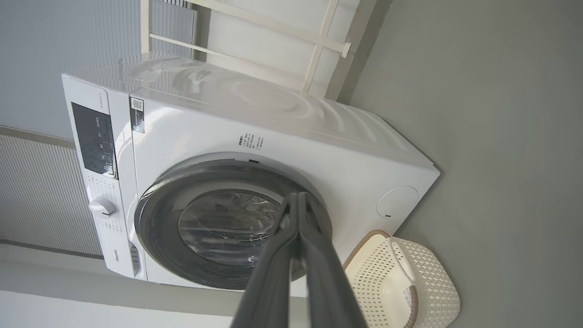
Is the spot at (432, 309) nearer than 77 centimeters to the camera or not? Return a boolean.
True
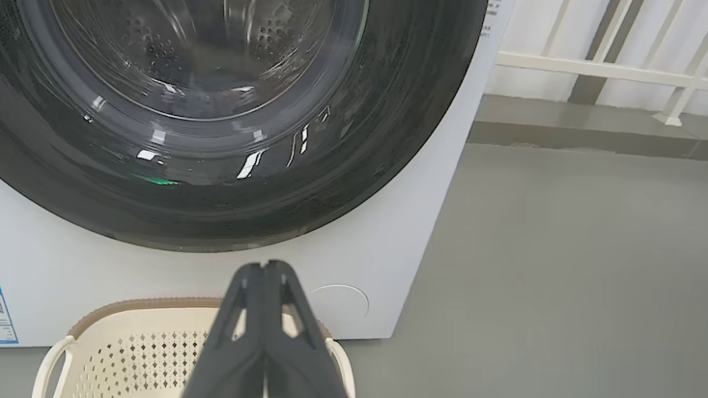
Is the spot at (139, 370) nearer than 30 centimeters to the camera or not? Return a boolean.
False
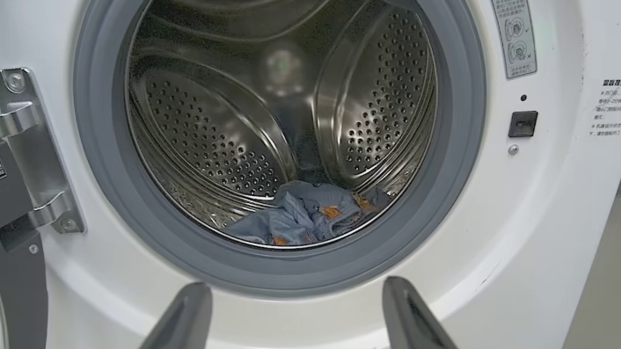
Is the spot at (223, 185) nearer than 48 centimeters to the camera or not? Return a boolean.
False
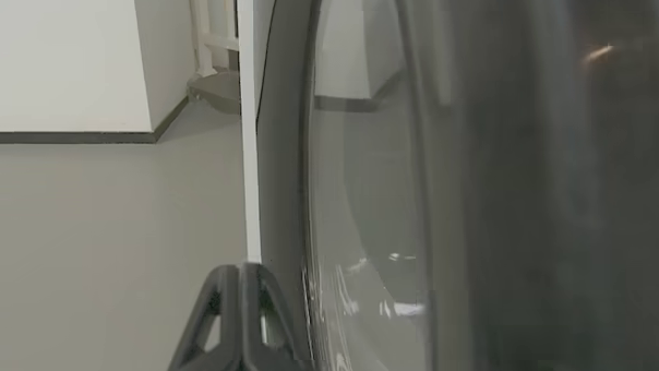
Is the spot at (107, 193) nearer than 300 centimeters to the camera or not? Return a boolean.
True
